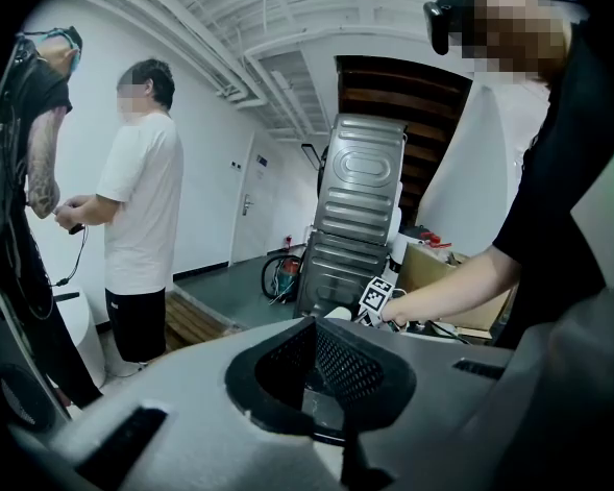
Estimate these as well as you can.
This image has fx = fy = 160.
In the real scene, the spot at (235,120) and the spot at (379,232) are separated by 2.25 metres, point to point.
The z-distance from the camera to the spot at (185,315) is 1.20 metres.
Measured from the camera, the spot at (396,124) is 0.79 metres away.
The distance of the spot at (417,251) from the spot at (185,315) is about 1.96 metres.
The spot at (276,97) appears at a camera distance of 1.39 metres.
